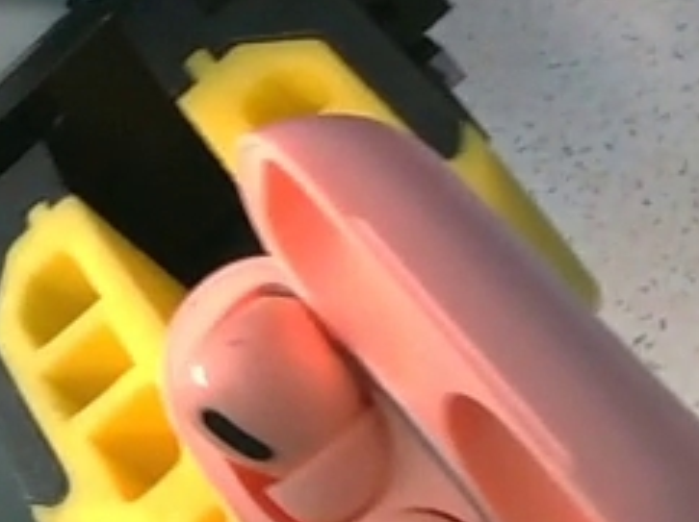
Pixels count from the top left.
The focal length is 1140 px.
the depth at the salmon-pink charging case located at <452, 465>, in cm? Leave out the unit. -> 9.2
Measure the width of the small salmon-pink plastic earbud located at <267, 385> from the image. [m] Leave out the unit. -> 0.014
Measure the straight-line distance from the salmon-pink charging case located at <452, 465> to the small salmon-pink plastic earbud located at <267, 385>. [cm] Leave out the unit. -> 1.8
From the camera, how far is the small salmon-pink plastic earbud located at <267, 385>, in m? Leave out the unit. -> 0.099
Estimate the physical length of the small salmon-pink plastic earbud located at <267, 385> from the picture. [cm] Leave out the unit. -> 2.0
